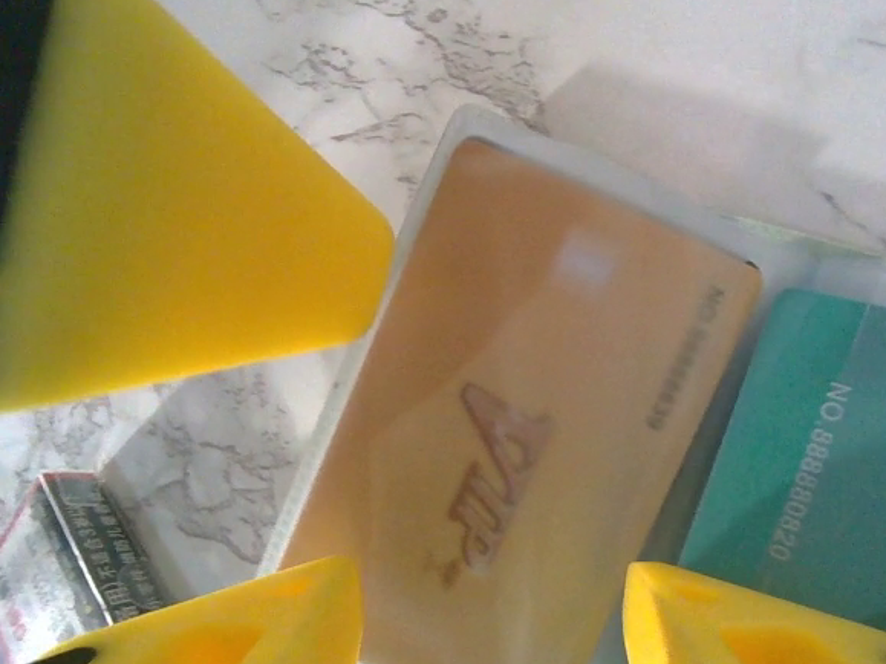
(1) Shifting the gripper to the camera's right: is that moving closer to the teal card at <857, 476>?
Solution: yes
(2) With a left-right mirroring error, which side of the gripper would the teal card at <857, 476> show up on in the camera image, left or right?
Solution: left
